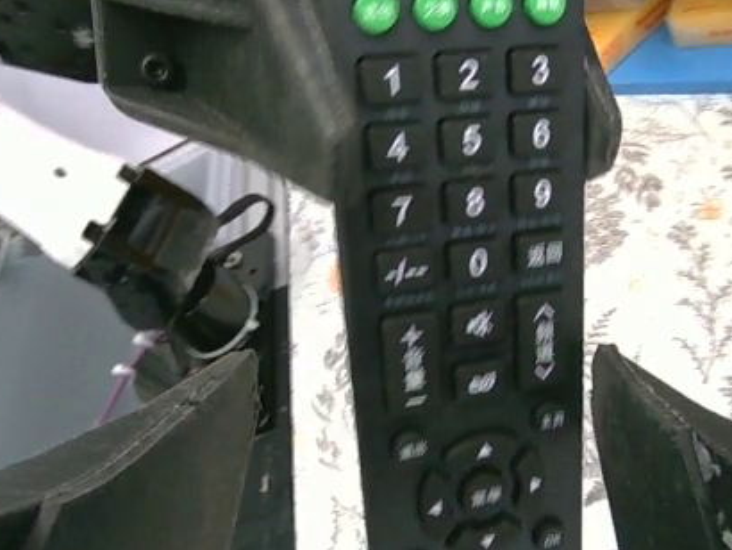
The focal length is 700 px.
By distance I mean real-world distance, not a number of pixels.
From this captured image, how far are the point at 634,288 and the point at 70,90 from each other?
587 mm

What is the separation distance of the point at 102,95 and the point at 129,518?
72.1 centimetres

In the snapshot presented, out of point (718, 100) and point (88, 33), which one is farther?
point (718, 100)

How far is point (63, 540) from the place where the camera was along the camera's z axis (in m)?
0.075

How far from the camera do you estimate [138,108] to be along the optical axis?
0.494ft

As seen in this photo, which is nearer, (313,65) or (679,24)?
(313,65)

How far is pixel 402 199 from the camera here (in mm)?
118

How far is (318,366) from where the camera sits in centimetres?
49.4

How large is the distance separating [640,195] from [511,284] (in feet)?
1.166

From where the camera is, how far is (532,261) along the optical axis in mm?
124

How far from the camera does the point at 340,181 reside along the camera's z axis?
10.9cm

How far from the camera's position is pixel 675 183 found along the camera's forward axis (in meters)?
0.435

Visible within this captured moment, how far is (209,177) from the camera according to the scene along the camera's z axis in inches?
28.28

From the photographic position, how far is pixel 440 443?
5.19 inches

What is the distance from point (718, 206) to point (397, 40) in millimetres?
364

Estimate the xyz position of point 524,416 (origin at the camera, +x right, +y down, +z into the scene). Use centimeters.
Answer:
(3.0, 2.7, 13.3)

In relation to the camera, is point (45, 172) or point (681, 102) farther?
point (681, 102)

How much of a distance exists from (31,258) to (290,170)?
779 millimetres

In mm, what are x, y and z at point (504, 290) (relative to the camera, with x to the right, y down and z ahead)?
(25, 3, 126)

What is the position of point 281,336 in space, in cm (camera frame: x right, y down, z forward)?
(-6.2, 4.6, 53.4)

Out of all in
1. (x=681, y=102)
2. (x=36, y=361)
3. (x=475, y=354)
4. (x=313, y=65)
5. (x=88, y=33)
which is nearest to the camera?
(x=313, y=65)

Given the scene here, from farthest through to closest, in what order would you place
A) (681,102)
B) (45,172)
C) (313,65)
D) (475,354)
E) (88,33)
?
(681,102), (45,172), (88,33), (475,354), (313,65)

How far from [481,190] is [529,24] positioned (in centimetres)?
2.9
